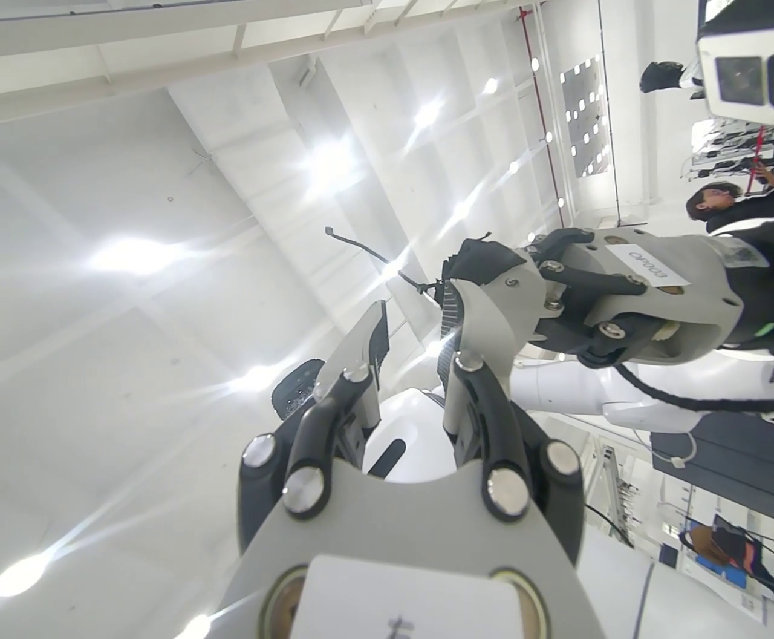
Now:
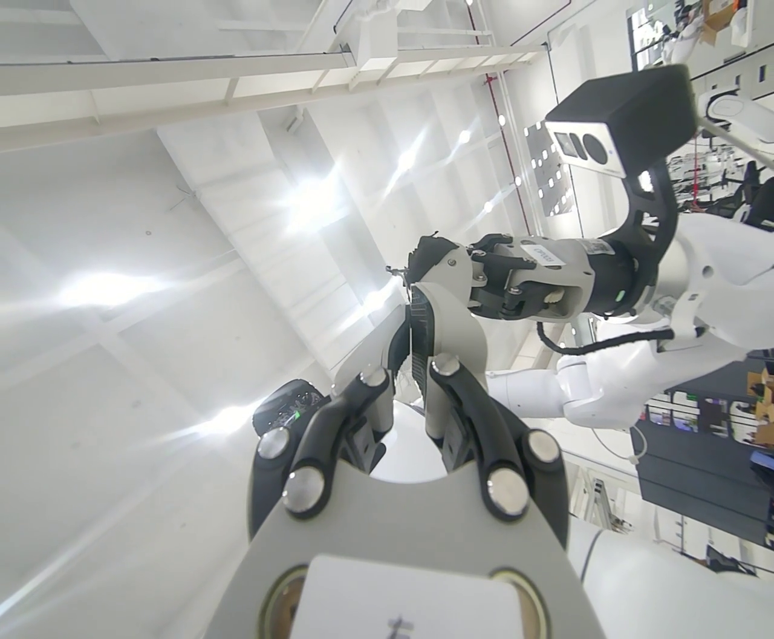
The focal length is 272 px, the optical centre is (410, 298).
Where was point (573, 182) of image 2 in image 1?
[612, 137]
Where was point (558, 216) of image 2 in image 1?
[591, 177]
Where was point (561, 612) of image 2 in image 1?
on the gripper
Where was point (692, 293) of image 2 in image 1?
out of view
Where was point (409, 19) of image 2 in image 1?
out of view
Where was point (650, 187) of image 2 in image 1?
out of view
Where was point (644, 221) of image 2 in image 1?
out of view
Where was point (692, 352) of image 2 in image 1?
out of view
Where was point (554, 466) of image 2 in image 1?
on the gripper
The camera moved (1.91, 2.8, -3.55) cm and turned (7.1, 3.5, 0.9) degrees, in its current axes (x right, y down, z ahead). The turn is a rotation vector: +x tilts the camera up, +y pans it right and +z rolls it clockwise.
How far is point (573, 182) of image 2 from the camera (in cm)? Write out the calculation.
Match in image 1: (612, 137)
Lens distortion: small
Without the rotation = (612, 137) rotated by (-7.1, -3.5, -0.9) degrees = (574, 182)
Disparity in x = 574 - 573 = 1 px, too small to triangulate
Depth ~ 570.3 cm
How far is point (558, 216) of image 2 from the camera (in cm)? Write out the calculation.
Match in image 1: (591, 177)
Lens distortion: small
Without the rotation = (591, 177) rotated by (-7.1, -3.5, -0.9) degrees = (559, 217)
Disparity in x = 559 - 558 = 1 px, too small to triangulate
Depth ~ 621.5 cm
